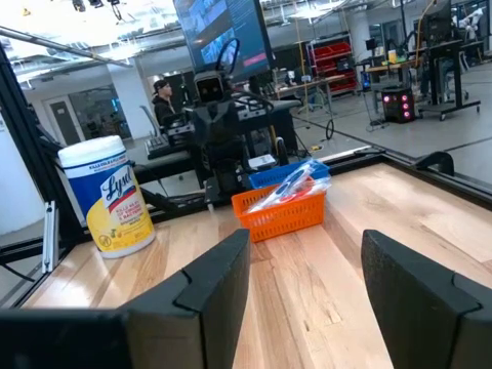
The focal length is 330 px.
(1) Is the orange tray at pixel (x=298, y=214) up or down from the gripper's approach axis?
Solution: down
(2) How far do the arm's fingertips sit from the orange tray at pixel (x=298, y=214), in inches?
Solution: 16.5 in
